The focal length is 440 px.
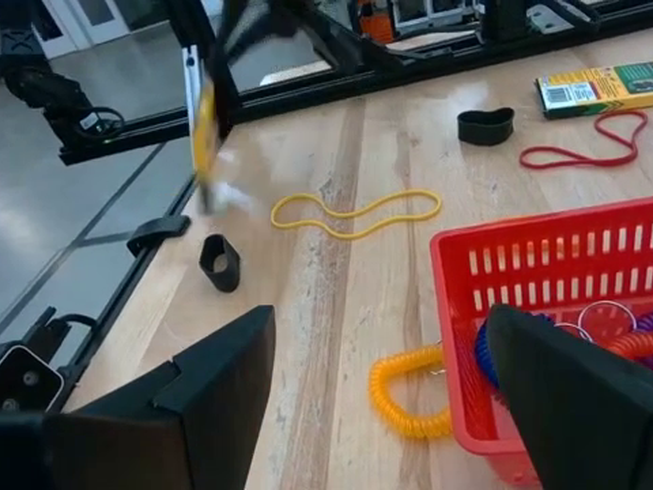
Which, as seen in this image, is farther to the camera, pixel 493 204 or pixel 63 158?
pixel 63 158

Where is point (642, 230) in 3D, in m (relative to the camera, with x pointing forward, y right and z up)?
(0.205, 0.151, 0.007)

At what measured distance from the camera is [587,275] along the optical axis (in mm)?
222

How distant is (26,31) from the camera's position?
59.0cm

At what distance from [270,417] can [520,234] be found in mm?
161

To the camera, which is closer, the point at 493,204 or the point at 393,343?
the point at 393,343

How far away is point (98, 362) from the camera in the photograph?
312 millimetres

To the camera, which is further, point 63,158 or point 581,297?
point 63,158

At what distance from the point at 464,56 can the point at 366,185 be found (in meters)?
0.25

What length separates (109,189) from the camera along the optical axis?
274.5 centimetres

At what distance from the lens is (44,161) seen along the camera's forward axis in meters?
3.60

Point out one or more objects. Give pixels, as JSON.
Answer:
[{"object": "orange coiled band", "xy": [407, 396]}]

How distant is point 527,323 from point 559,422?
2.1 centimetres

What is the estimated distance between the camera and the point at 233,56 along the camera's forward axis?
1.213 feet

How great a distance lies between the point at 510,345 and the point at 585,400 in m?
0.02

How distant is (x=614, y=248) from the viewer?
0.21 m

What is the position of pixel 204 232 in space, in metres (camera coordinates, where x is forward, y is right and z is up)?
(0.409, -0.112, 0.012)

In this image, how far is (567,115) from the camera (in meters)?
0.38
